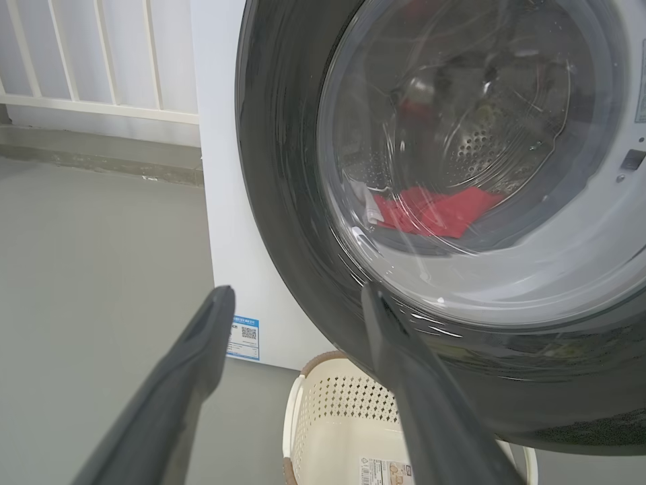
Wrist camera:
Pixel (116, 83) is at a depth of 99 centimetres.
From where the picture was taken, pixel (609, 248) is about 38 centimetres away.
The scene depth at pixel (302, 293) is 40 centimetres.
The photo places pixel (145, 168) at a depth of 108 centimetres.
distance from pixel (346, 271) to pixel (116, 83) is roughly 104 centimetres
